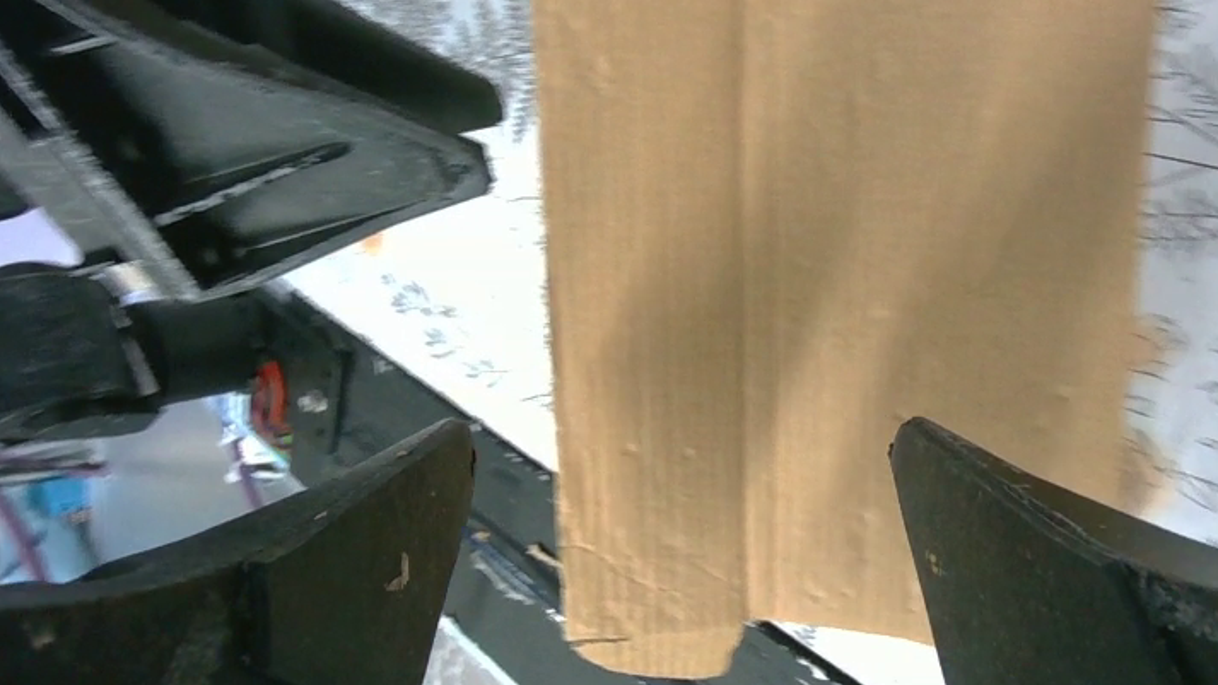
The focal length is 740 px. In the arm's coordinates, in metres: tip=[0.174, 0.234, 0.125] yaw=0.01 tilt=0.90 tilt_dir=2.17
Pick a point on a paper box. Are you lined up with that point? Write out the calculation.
Paper box: at (843, 113)
Going straight down, the gripper lands at: (794, 389)
Error right in the image ≈ 0.010 m
Error up in the image ≈ 0.067 m
Image right, in the arm's axes = (cos(yaw), sin(yaw)) = (cos(0.01), sin(0.01)) = (1.000, 0.010)
Image up, in the arm's axes = (-sin(yaw), cos(yaw)) = (-0.010, 1.000)
Move = error right × image right + error up × image up = 0.010 × (1.000, 0.010) + 0.067 × (-0.010, 1.000) = (0.009, 0.067) m
Target = tip + move = (0.174, 0.234) + (0.009, 0.067) = (0.183, 0.301) m
Length of the move = √(0.009² + 0.067²) = 0.068 m
Lined up (within 0.02 m)? 0.068 ≥ 0.02, so no
